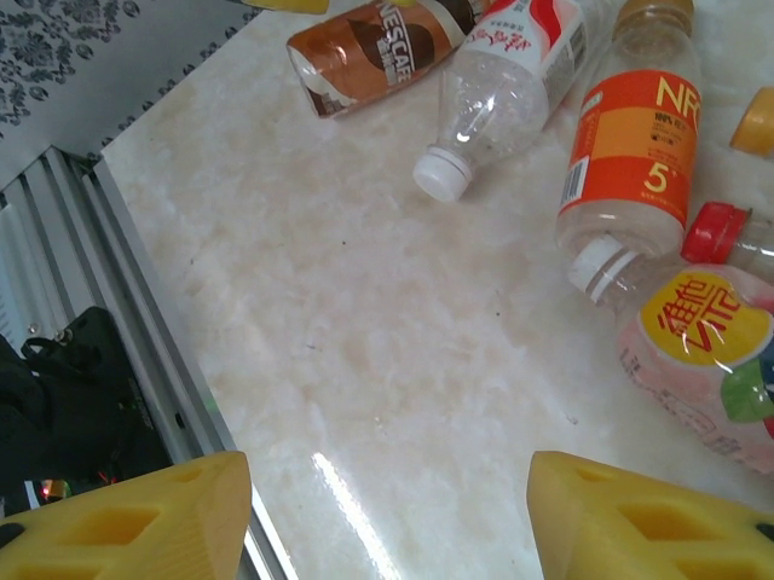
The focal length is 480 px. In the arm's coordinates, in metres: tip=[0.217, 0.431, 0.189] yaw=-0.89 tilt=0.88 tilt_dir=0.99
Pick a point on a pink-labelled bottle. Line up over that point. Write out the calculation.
Pink-labelled bottle: at (694, 341)
Going straight down, the gripper lands at: (504, 477)
Gap right in the picture ≈ 0.085 m
Gap up in the picture ≈ 0.048 m
Picture right, in the arm's axes = (cos(yaw), sin(yaw)) = (cos(-0.89), sin(-0.89)) = (0.629, -0.777)
Picture up, in the arm's axes = (-sin(yaw), cos(yaw)) = (0.777, 0.629)
Move = gap right × picture right + gap up × picture up = 0.085 × (0.629, -0.777) + 0.048 × (0.777, 0.629) = (0.091, -0.036) m
New position = tip + move = (0.217, 0.431) + (0.091, -0.036) = (0.308, 0.395) m
Length of the move = √(0.091² + (-0.036)²) = 0.098 m
Lined up before the move (within 0.02 m)? 0.098 ≥ 0.02, so no
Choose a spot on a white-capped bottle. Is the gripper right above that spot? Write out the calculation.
White-capped bottle: at (514, 69)
Going straight down, the gripper lands at: (504, 477)
Gap right in the picture ≈ 0.032 m
Gap up in the picture ≈ 0.205 m
Picture right, in the arm's axes = (cos(yaw), sin(yaw)) = (cos(-0.89), sin(-0.89)) = (0.629, -0.777)
Picture up, in the arm's axes = (-sin(yaw), cos(yaw)) = (0.777, 0.629)
Move = gap right × picture right + gap up × picture up = 0.032 × (0.629, -0.777) + 0.205 × (0.777, 0.629) = (0.179, 0.104) m
New position = tip + move = (0.217, 0.431) + (0.179, 0.104) = (0.396, 0.535) m
Length of the move = √(0.179² + 0.104²) = 0.207 m
Lined up (within 0.02 m)? 0.207 ≥ 0.02, so no
